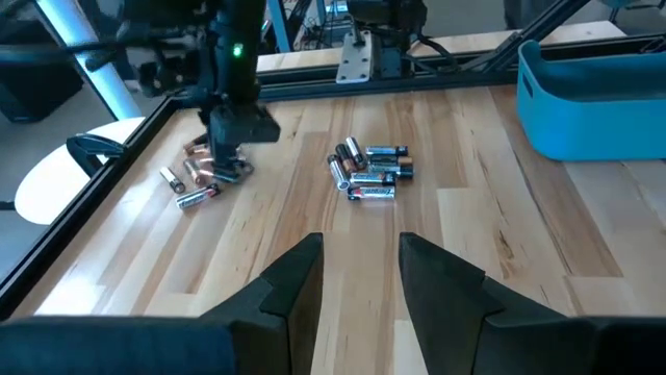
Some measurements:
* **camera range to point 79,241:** 38 cm
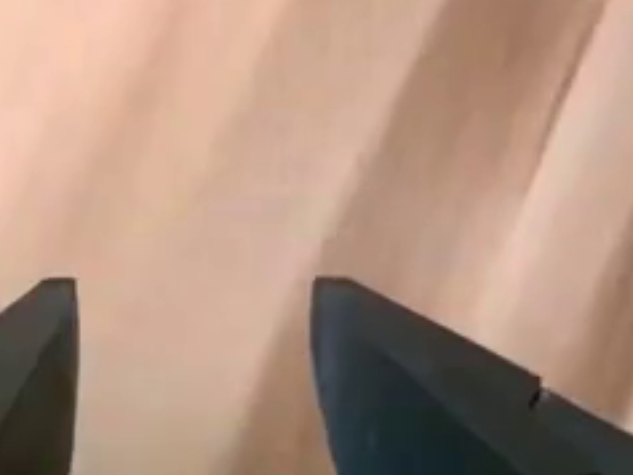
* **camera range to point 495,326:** 24 cm
